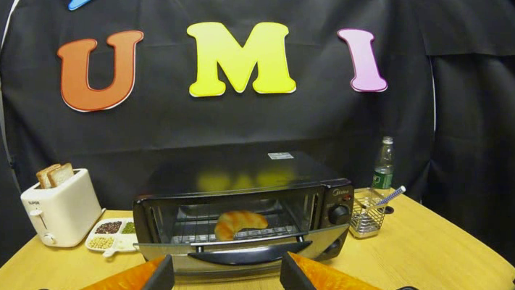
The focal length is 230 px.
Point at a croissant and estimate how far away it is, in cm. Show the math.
Pixel: (241, 223)
Edges: (215, 231), (259, 214)
Size in pixels = √((259 − 215)² + (231 − 214)²) = 47 px
Physical size ≈ 8.0 cm
Depth = focal length × physical size / size in pixels = 230 × 8.0 / 47 = 39.1 cm
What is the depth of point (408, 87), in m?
0.661
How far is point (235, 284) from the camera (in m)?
0.323
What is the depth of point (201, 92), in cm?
63.7
